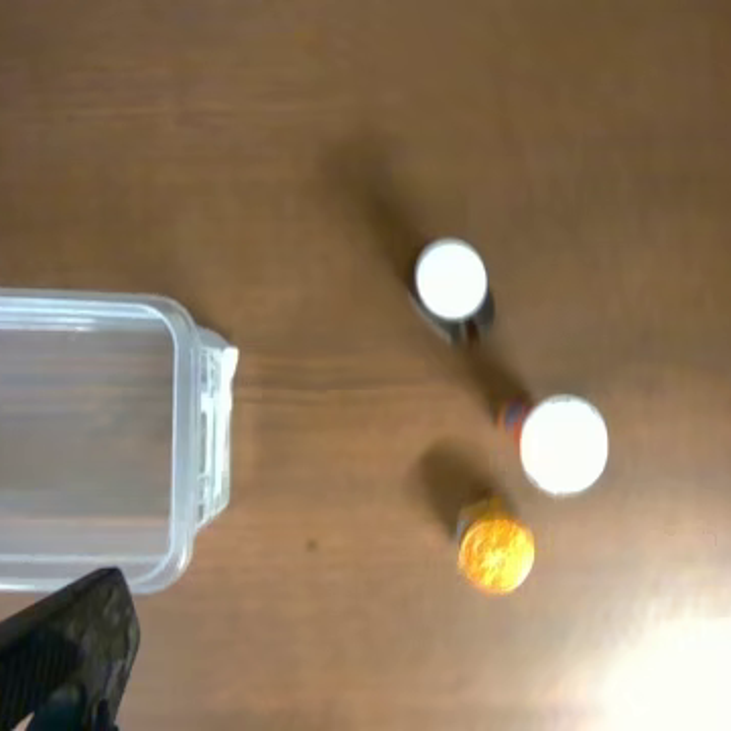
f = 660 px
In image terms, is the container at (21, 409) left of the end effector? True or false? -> true
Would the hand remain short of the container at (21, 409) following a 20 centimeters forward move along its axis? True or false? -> true
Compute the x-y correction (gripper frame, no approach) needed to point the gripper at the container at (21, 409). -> left by 25.7 centimeters, down by 11.4 centimeters
